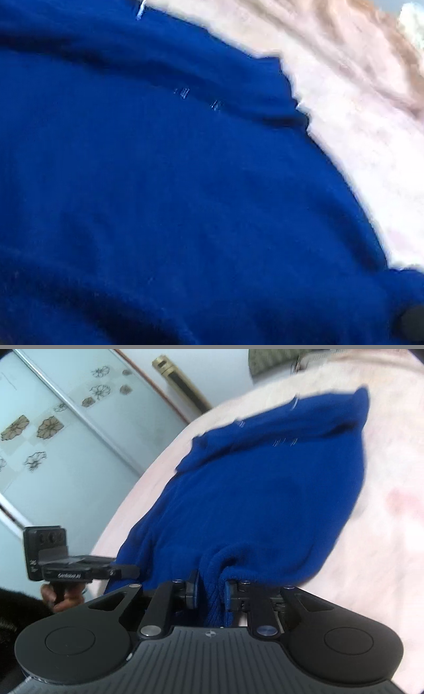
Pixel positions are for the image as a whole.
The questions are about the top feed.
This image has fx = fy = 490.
Along the camera's viewing axis, the point at (97,294) is 5 inches out.
Along the camera's viewing axis, the deep-blue knitted sweater at (88,185) is 9 inches out.
Along the camera's viewing axis, the point at (266,269) is 10 inches out.
Along the camera's viewing axis, the point at (135,95) is 13 inches out.
Along the camera's viewing axis, the point at (122,223) is 9 inches out.
Along the camera's viewing axis, the point at (295,76) is 24 inches out.
